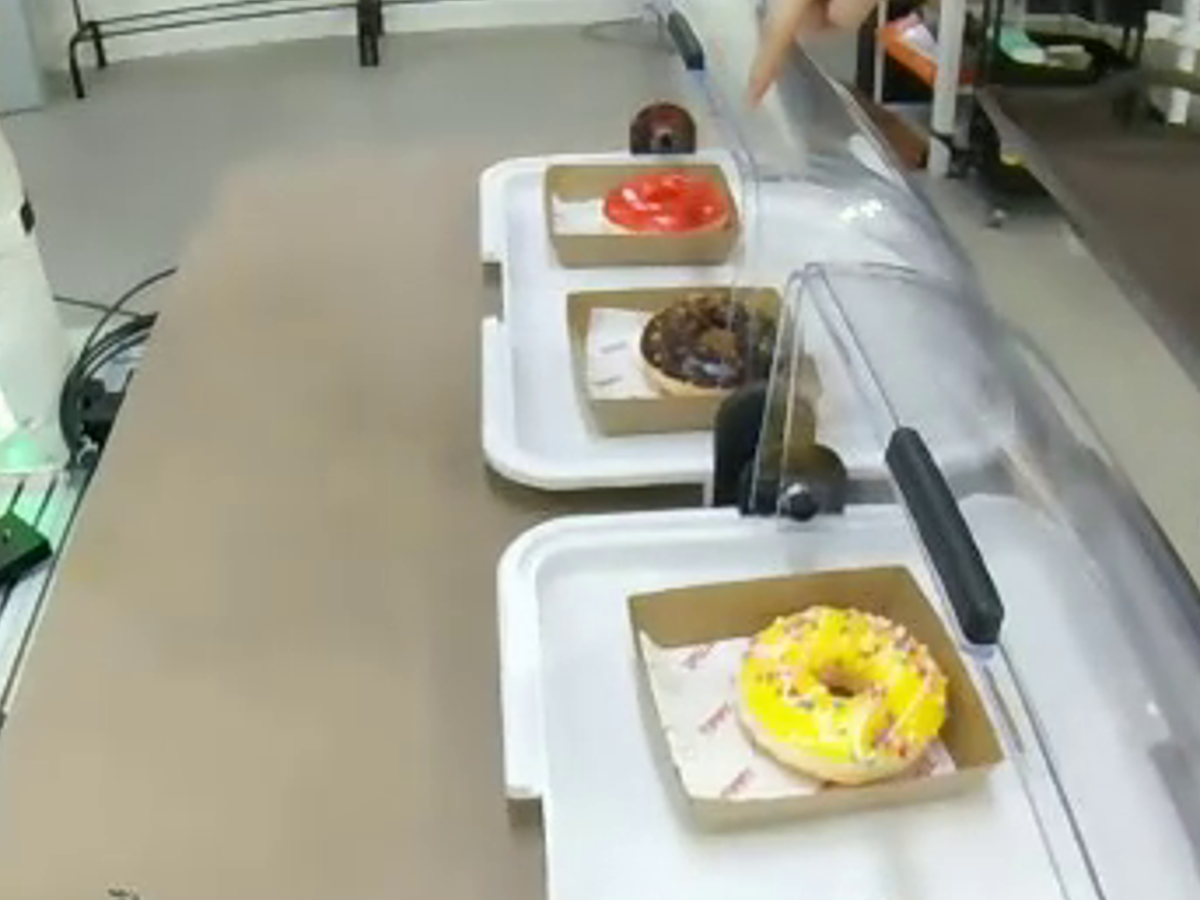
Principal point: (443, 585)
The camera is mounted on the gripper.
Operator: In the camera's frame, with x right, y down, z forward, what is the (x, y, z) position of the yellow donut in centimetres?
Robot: (18.0, 4.6, 55.6)
